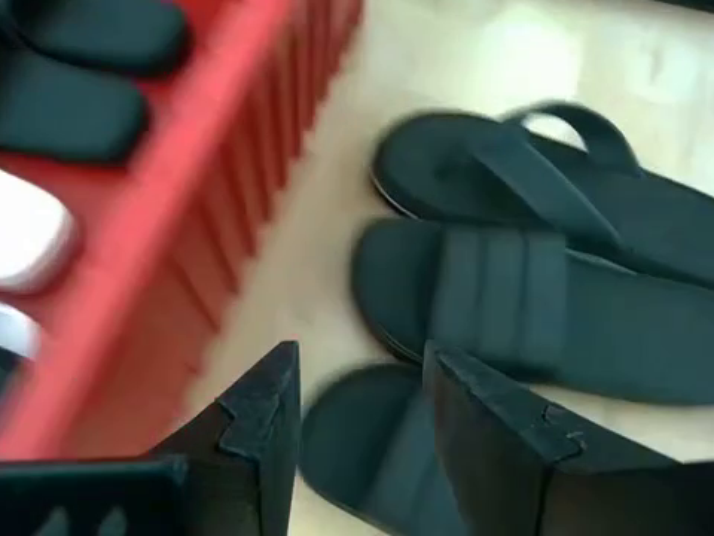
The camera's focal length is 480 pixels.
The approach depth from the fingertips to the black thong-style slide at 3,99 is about 0.302 metres.
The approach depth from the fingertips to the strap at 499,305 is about 0.166 metres.
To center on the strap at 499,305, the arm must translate right.
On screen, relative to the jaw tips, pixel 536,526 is lower.
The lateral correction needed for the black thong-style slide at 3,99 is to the left.
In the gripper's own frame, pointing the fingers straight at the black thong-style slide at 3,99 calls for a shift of 0.260 metres left and 0.056 metres up.
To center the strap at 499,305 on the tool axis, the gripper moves 0.096 metres right and 0.061 metres down.
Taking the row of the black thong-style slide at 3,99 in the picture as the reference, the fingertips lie below it.
